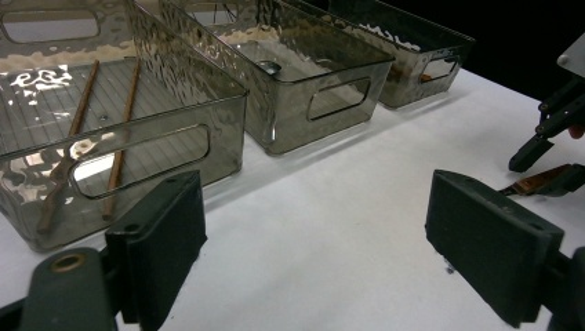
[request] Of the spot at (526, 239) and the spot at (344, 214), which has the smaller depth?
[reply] spot at (526, 239)
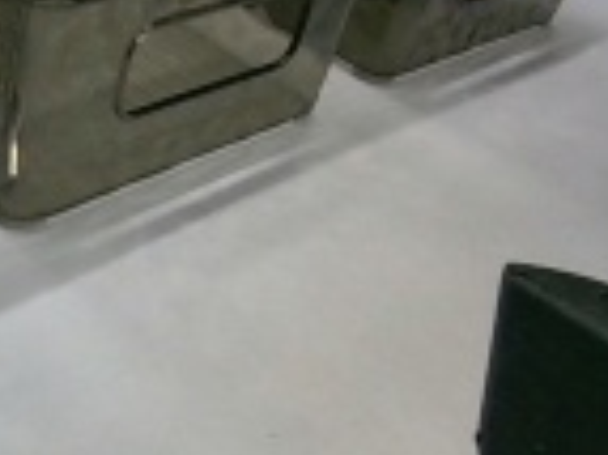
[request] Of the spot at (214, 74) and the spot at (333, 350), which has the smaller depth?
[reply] spot at (333, 350)
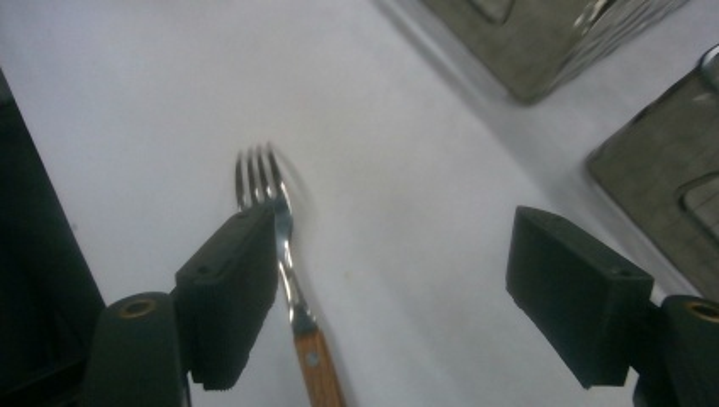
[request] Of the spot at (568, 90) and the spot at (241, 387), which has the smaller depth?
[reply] spot at (241, 387)
